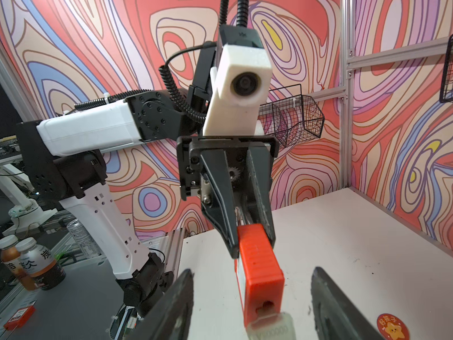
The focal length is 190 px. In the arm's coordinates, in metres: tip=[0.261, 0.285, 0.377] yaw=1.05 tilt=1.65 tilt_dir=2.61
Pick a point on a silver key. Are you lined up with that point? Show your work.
Silver key: pixel (272, 325)
Where the gripper would land if lowered vertically: (250, 292)
Gap right in the image ≈ 0.009 m
Gap up in the image ≈ -0.005 m
Image right, in the arm's axes = (cos(yaw), sin(yaw)) = (cos(1.05), sin(1.05)) = (0.498, 0.867)
Image up, in the arm's axes = (-sin(yaw), cos(yaw)) = (-0.867, 0.498)
Move = gap right · image right + gap up · image up = 0.009 · (0.498, 0.867) + (-0.005) · (-0.867, 0.498) = (0.009, 0.005) m
Target = tip + move = (0.261, 0.285) + (0.009, 0.005) = (0.270, 0.290) m
Distance to move = √(0.009² + 0.005²) = 0.010 m
Lined up (within 0.02 m)? 0.010 < 0.02, so yes
